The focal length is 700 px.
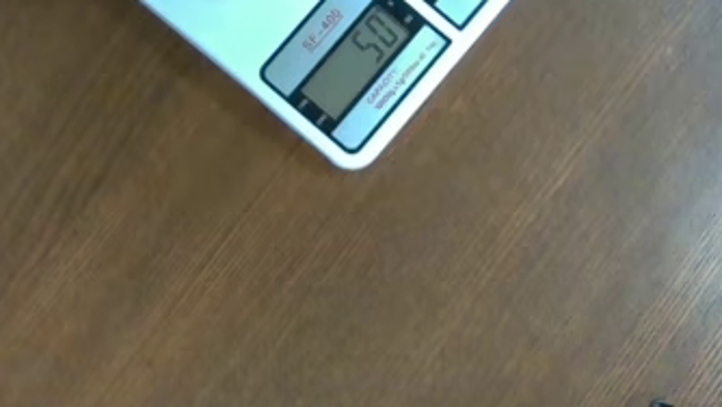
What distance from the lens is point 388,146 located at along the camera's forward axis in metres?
0.322

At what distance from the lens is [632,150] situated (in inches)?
12.73

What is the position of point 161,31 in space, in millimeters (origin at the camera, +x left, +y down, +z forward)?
(96, -82, 328)

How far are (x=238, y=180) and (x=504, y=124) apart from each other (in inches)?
4.87

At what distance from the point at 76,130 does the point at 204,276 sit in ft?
0.303

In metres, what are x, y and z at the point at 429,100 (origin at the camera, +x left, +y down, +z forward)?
(-0.031, -0.047, 0.325)

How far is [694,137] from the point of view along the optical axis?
12.77 inches

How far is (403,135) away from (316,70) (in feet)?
0.164

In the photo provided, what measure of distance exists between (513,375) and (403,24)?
16.0 centimetres

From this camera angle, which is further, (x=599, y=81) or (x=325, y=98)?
(x=599, y=81)

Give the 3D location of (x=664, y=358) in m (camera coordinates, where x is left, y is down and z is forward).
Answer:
(-0.130, 0.066, 0.313)

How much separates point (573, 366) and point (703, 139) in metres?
0.117

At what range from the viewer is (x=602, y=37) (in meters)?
0.330

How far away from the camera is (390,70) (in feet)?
1.015

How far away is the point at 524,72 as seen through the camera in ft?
1.073

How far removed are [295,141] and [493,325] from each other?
0.396ft

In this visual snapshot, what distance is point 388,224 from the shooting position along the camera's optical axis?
318 mm

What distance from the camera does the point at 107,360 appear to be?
309 millimetres

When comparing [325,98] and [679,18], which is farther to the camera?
[679,18]

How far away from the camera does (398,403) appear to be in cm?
30.8
